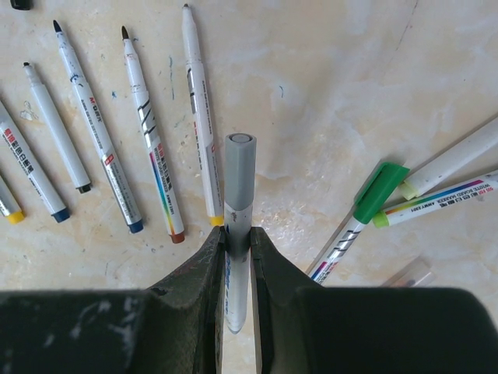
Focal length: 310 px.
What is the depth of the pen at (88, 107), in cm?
18.5
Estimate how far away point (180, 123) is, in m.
0.190
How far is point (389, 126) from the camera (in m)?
0.179
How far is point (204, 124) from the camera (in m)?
0.180
